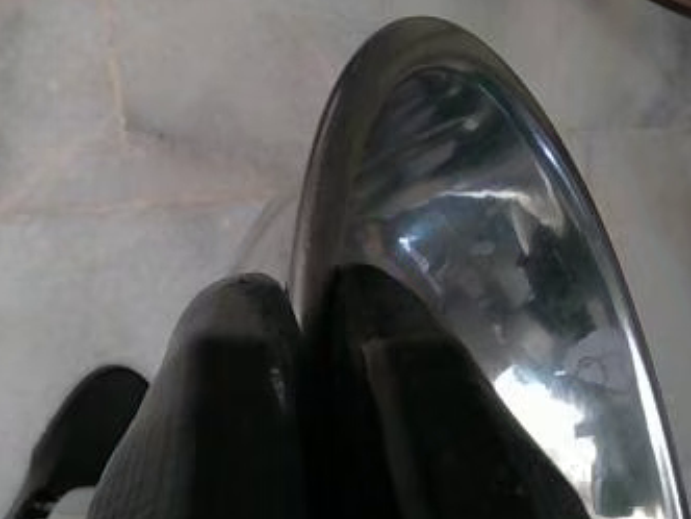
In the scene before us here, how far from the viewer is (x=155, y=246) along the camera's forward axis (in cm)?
66.0

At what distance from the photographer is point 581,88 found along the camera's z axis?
2.797 ft

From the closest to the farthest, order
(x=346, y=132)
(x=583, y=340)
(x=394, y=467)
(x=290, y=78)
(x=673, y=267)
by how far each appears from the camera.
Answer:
(x=394, y=467)
(x=346, y=132)
(x=583, y=340)
(x=290, y=78)
(x=673, y=267)

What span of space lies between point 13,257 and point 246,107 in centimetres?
22.9

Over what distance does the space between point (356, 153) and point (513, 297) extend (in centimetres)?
10.8

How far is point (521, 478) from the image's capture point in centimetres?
6.5

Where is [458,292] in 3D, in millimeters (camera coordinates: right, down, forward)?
(26, 8, 198)

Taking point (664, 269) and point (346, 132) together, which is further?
point (664, 269)

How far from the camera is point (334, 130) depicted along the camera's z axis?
0.11 meters

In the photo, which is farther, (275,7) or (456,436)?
(275,7)

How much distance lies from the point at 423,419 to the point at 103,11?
2.178 feet

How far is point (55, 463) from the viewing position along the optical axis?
1.733 ft

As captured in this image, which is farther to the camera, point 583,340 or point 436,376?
point 583,340

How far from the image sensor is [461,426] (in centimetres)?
6.7

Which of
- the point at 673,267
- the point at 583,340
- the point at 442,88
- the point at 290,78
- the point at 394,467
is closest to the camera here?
the point at 394,467

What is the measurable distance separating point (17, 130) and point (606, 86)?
56.8 cm

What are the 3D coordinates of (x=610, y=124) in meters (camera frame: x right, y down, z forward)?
(0.259, -0.134, 0.863)

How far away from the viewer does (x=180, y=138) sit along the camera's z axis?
2.218 feet

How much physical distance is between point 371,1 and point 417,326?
721 millimetres

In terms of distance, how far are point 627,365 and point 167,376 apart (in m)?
0.17

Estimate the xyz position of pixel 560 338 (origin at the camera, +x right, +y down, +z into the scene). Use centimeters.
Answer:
(5.3, 2.0, 21.6)

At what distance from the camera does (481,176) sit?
0.19m

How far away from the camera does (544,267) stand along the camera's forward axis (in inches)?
8.24
